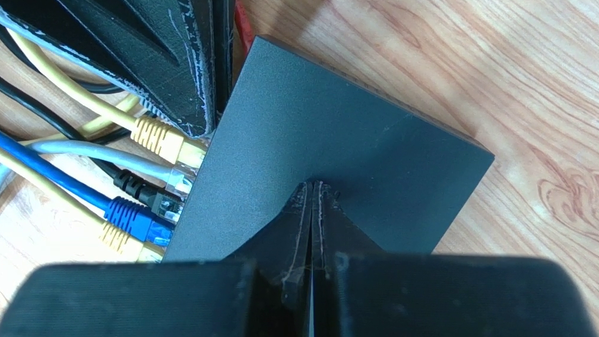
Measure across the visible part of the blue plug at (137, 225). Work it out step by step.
Real size: about 1.6 cm
Edge pixels: (131, 236), (148, 207)
Apparent size = sqrt((148 - 131)^2 + (236 - 207)^2) = 34 px
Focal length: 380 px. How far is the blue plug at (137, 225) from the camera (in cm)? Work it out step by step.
Depth = focal length * real size / apparent size = 380 * 1.6 / 34 = 17.9 cm
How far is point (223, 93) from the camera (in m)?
0.154
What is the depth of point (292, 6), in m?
0.164
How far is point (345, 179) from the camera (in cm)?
14.8
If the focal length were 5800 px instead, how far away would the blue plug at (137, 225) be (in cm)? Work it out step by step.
Depth = focal length * real size / apparent size = 5800 * 1.6 / 34 = 272.9 cm
